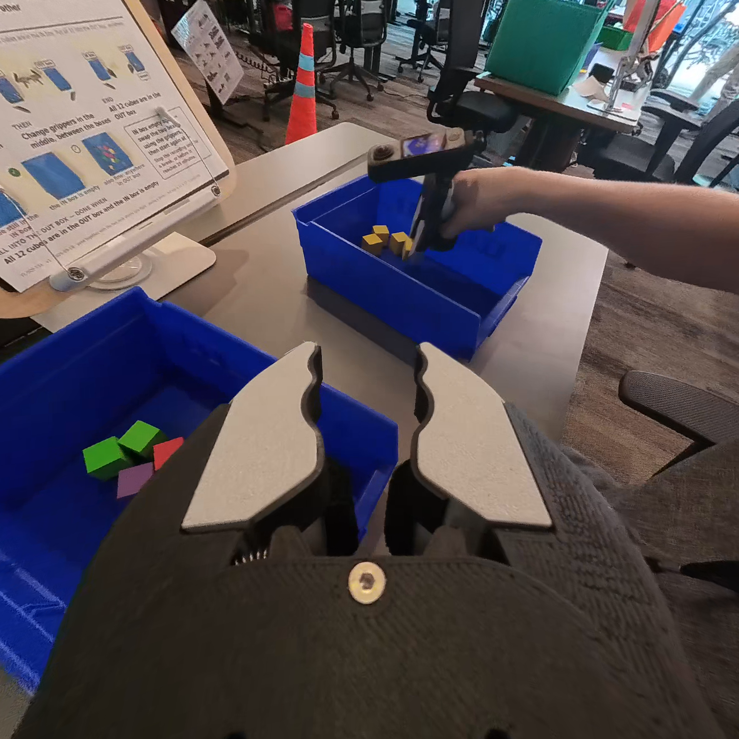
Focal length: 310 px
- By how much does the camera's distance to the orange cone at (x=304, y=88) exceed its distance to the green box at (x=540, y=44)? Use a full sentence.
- The camera's distance to the orange cone at (x=304, y=88) is greater than its distance to the green box at (x=540, y=44) by 15.2 inches.
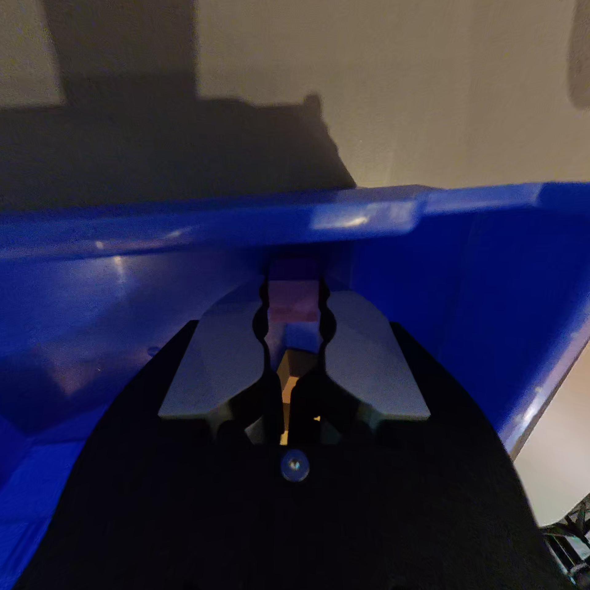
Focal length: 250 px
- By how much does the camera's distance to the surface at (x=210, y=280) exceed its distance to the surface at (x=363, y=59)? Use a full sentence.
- The camera's distance to the surface at (x=210, y=280) is greater than its distance to the surface at (x=363, y=59) by 1.7 inches.
